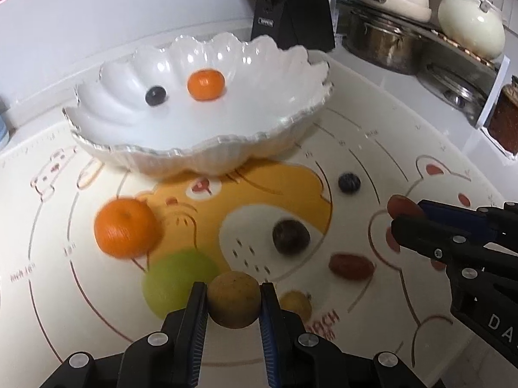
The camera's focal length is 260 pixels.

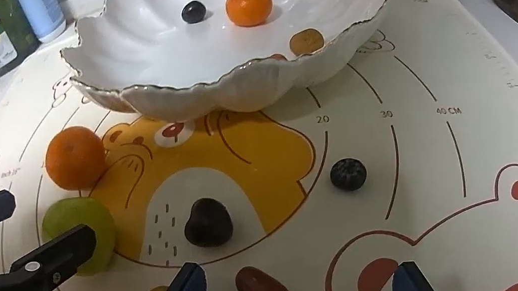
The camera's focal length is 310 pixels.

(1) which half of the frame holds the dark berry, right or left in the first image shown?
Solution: Left.
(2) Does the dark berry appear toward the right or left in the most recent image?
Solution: Right.
